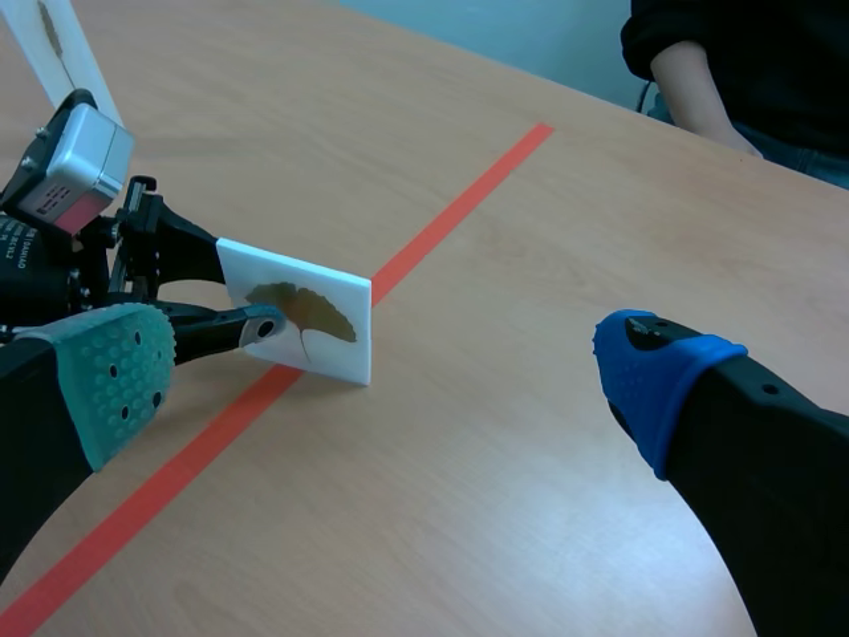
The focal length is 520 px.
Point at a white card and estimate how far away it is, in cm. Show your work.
Position in the image: (45, 27)
Opposite edges: (36, 73), (89, 49)
Span in pixels = sqrt((89 - 36)**2 + (73 - 49)**2) = 58 px
True span ~ 4.6 cm
Depth = focal length * true span / span in pixels = 520 * 4.6 / 58 = 41.2 cm
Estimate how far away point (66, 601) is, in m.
0.262
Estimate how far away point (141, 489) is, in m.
0.298
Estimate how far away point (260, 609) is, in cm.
26.4
